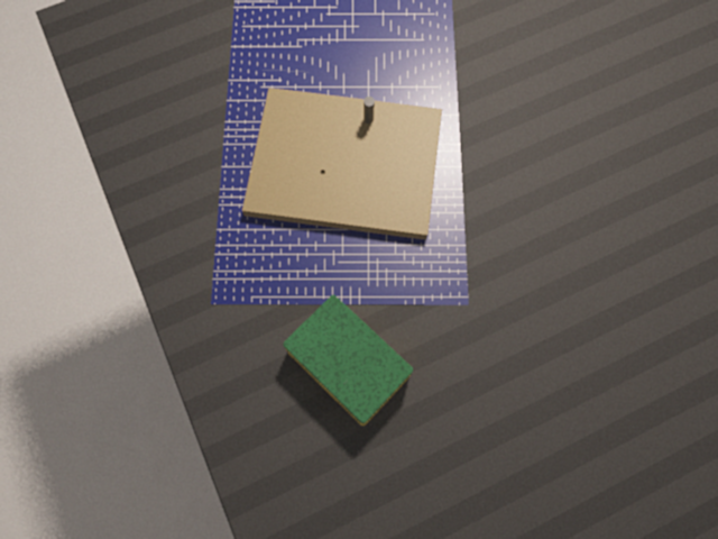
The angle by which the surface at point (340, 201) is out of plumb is 90°.
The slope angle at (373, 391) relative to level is 0°.
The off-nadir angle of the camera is 18°.
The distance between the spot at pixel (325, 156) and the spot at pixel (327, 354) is 8.4 in.
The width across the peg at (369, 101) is 0.4 in.
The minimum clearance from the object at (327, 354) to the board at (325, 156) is 3.2 in.
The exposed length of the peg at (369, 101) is 1.3 in.
